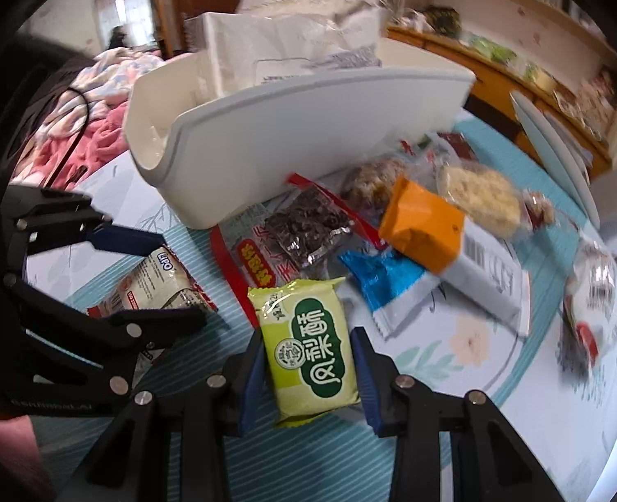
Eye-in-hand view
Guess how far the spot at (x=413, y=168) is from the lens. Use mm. About 162 mm from the camera.
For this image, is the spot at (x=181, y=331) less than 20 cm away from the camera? Yes
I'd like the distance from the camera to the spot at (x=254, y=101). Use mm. Looks like 107 mm.
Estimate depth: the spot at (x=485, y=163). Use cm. 21.9 cm from the camera.
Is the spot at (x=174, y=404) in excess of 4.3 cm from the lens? Yes
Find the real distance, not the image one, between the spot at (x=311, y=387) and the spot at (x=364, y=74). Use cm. approx 17.1 cm
